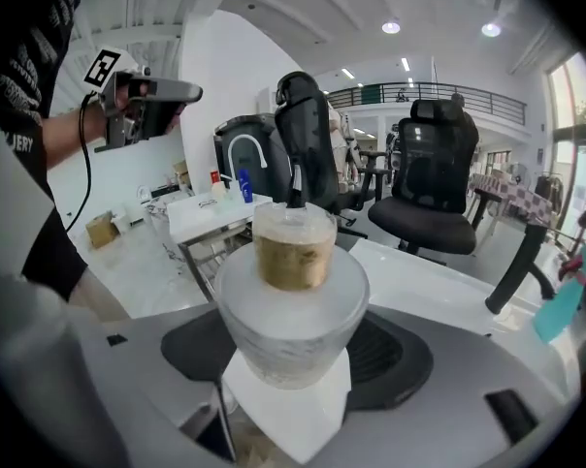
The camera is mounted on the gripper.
Between the surface at column 273, row 110 and the surface at column 272, row 178, which is at greater depth?
Answer:
the surface at column 273, row 110
Of the surface at column 403, row 166 and the surface at column 397, row 273, is the latter farther from the camera? Reply YES or NO.
Answer:
NO
Could you estimate how far the surface at column 181, row 115 is from the camera, in inches?
Answer:
33 inches
